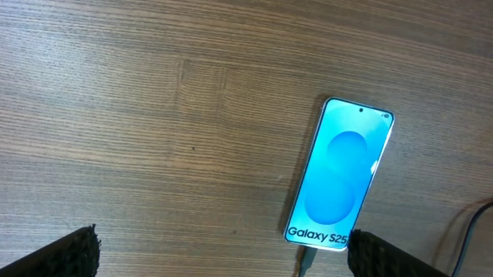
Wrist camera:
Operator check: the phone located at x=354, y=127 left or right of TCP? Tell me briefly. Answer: right
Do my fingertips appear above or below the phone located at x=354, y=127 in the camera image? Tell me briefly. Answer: In the camera image, the fingertips are below the phone located at x=354, y=127.
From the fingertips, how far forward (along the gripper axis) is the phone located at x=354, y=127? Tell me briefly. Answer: I'd say 15.7 cm.
